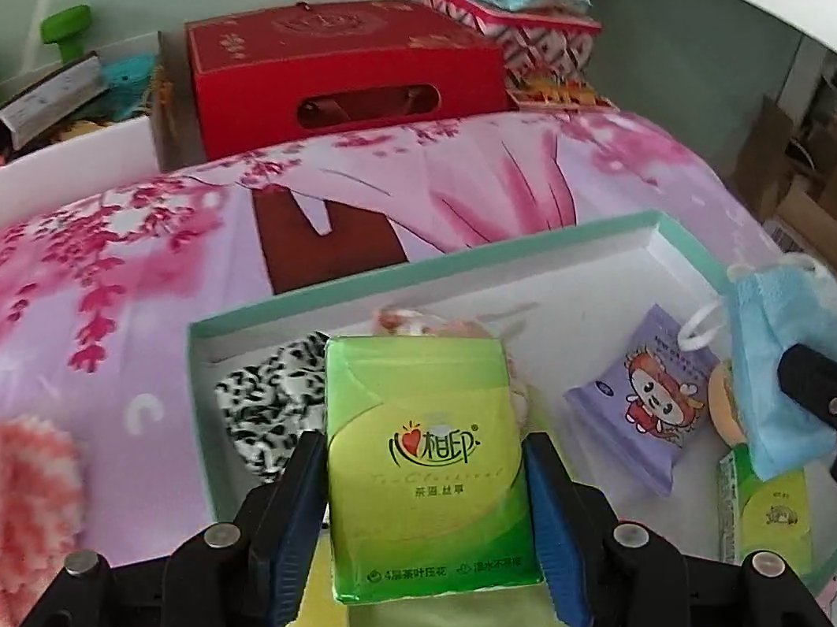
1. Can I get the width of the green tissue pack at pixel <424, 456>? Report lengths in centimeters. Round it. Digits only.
4
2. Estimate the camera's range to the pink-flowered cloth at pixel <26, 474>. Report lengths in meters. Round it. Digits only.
0.15
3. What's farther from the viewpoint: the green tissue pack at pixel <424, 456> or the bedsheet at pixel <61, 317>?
bedsheet
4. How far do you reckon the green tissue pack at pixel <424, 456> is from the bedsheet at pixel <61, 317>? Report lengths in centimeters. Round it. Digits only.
24
